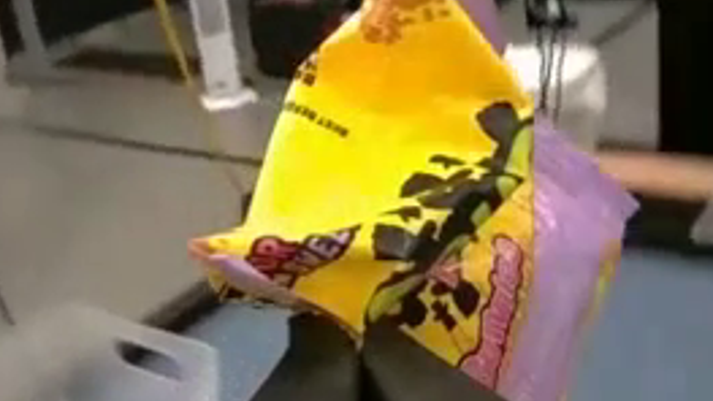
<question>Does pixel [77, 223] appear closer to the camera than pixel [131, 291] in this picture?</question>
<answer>No</answer>
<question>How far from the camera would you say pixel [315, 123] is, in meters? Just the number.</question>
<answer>0.11</answer>
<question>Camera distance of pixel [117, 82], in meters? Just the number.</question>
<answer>4.91</answer>
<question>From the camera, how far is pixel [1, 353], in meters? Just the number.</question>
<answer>0.49</answer>
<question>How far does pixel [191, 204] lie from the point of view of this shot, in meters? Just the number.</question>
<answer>3.14</answer>
